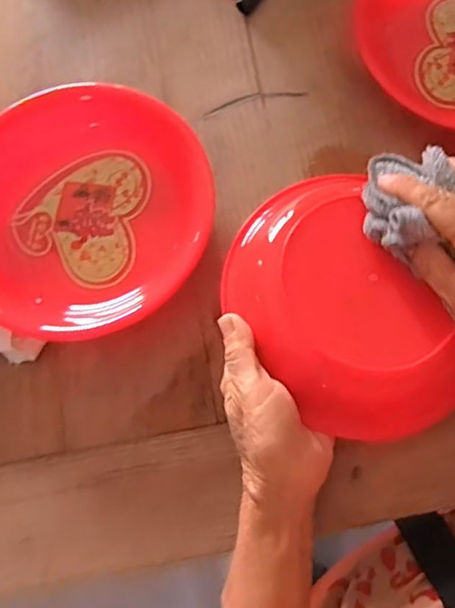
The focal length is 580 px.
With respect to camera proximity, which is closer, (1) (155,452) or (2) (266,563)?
(2) (266,563)

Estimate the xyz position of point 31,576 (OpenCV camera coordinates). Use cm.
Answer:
(-12.5, 17.5, 40.6)

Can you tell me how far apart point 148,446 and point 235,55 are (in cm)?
31.9

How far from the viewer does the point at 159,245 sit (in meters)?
0.435

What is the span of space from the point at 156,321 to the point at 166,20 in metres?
0.262

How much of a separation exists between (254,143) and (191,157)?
0.197 ft

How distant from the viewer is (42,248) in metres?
0.450

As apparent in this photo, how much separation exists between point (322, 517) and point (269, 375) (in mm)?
99

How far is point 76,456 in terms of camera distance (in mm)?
427

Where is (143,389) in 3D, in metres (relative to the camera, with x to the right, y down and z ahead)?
(-0.058, 0.059, 0.423)

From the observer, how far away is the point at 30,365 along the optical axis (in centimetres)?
44.1

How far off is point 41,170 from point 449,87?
12.82 inches

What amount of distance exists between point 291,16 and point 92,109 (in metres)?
0.195

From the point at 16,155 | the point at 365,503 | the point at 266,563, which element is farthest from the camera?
the point at 16,155

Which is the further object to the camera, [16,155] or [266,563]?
[16,155]

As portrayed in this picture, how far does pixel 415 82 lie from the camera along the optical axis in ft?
1.455

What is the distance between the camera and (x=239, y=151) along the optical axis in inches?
17.99

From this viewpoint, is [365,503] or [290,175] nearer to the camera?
[365,503]

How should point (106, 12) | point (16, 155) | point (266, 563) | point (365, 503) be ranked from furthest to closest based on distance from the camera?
point (106, 12) > point (16, 155) > point (365, 503) > point (266, 563)

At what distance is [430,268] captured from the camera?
34.4 cm

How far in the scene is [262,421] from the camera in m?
0.343

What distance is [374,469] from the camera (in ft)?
1.294

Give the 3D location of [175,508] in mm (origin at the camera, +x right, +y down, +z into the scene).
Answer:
(-33, 135, 403)
